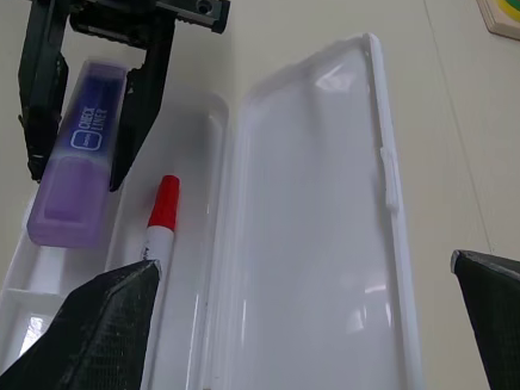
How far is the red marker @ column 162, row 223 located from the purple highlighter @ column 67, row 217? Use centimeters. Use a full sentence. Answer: The Euclidean distance from the red marker @ column 162, row 223 to the purple highlighter @ column 67, row 217 measures 5.7 cm.
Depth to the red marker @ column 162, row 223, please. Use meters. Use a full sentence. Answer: The distance from the camera to the red marker @ column 162, row 223 is 0.233 m.
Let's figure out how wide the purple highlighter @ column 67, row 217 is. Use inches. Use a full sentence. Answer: The physical width of the purple highlighter @ column 67, row 217 comes out to 0.9 in.
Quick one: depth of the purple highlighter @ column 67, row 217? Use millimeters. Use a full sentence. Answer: The purple highlighter @ column 67, row 217 lies at roughly 183 mm from the camera.
